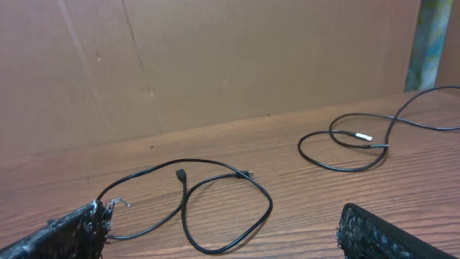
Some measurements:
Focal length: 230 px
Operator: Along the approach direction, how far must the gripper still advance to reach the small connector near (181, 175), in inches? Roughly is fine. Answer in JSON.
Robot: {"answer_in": 11}
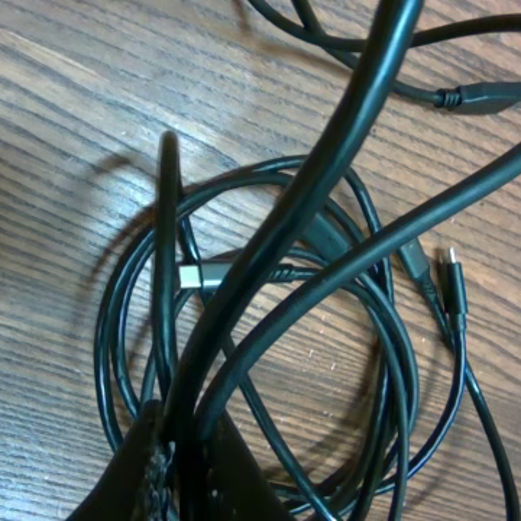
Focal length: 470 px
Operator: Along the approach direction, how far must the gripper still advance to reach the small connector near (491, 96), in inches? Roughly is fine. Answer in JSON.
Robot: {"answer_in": 6}
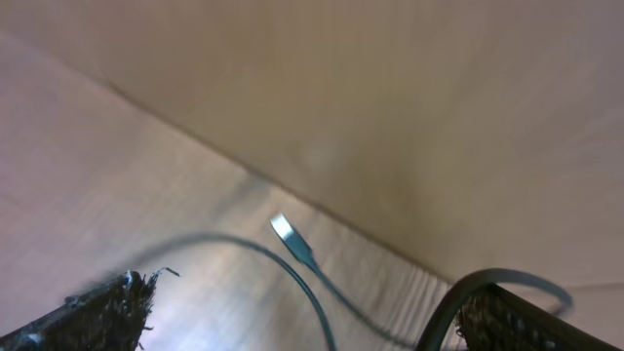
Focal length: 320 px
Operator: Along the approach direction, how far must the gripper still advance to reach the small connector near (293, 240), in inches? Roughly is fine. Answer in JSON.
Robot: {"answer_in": 5}
